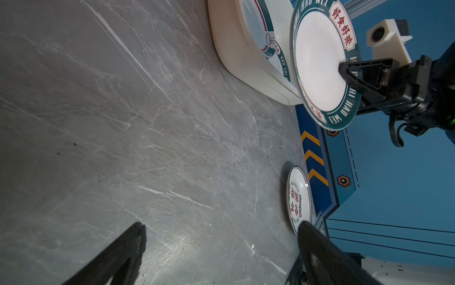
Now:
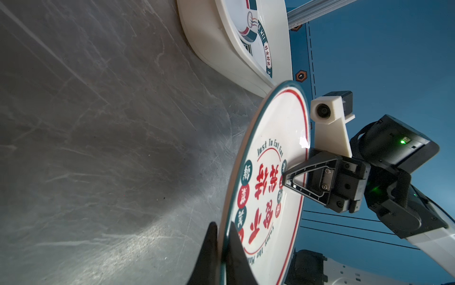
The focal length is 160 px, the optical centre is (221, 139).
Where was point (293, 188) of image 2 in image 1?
moved
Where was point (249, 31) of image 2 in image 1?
[268, 48]
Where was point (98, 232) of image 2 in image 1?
[168, 189]
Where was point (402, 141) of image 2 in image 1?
moved
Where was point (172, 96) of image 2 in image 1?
[211, 100]
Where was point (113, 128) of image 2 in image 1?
[175, 119]
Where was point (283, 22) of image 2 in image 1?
hidden
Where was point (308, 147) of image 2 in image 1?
moved
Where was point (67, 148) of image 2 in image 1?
[152, 129]
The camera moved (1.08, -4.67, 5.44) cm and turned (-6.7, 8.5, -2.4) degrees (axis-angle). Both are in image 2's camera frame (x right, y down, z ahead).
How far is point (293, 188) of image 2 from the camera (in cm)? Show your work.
In image 1: it moved, so can't triangulate
Estimated depth: about 20.4 cm
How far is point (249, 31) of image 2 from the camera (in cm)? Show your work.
In image 1: (268, 48)
Lens distortion: small, but non-square pixels can throw off triangulation
Estimated depth: about 36.4 cm
